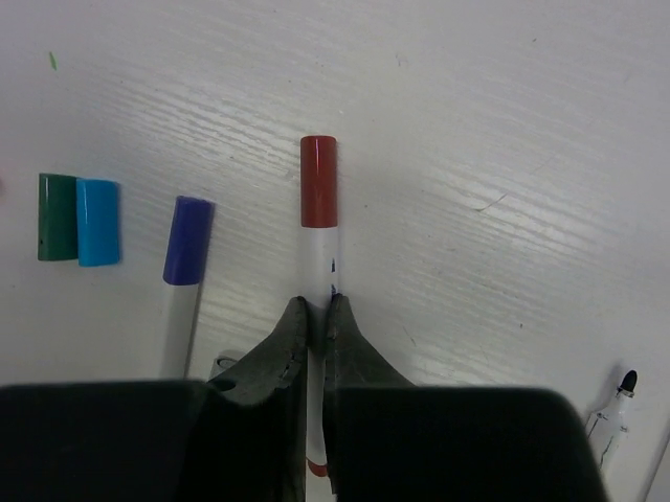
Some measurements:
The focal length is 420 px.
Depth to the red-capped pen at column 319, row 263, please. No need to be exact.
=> 138 millimeters
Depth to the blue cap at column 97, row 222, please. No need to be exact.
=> 137 millimeters
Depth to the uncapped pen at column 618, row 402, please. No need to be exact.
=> 148 millimeters
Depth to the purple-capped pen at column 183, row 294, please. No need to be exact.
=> 147 millimeters
